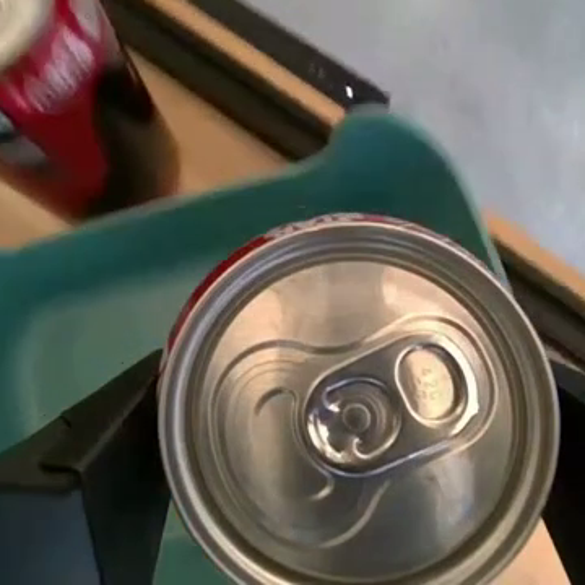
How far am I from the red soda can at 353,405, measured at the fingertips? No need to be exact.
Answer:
3 cm from the fingertips.
